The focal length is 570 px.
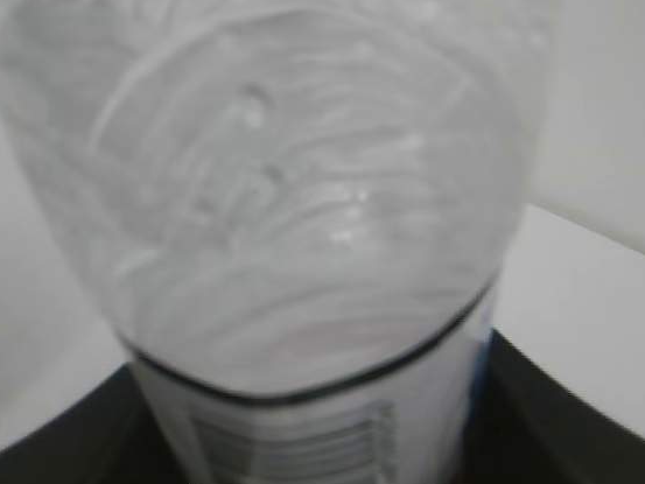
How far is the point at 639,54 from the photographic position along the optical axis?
0.381m

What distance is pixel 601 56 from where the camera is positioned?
0.391 metres

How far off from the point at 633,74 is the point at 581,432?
39.4 centimetres

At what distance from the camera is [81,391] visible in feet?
0.869

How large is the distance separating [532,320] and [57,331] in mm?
281

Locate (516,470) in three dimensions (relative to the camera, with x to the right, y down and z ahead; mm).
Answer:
(26, 30, 78)

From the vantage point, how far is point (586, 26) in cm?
38.2

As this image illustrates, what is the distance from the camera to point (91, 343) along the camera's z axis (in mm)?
283

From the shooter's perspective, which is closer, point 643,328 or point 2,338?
point 2,338

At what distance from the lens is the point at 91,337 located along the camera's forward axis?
0.936 feet

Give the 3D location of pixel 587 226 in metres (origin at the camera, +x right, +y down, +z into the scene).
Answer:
(0.223, -0.013, 0.484)

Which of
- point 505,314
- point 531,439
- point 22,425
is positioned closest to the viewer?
point 531,439

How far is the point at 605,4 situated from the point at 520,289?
0.197 metres

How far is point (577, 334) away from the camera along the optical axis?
37.9cm

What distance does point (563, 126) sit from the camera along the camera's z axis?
1.422ft

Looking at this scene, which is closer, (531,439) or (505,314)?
(531,439)

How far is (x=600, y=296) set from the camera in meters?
0.411

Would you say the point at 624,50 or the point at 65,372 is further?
the point at 624,50

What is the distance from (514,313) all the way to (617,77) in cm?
18.2

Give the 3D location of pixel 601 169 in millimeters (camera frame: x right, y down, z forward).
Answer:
(218, -57, 445)

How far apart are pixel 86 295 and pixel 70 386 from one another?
5.3 cm

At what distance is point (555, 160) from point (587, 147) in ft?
0.082

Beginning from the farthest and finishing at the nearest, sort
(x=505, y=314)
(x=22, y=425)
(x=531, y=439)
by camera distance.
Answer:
1. (x=505, y=314)
2. (x=22, y=425)
3. (x=531, y=439)
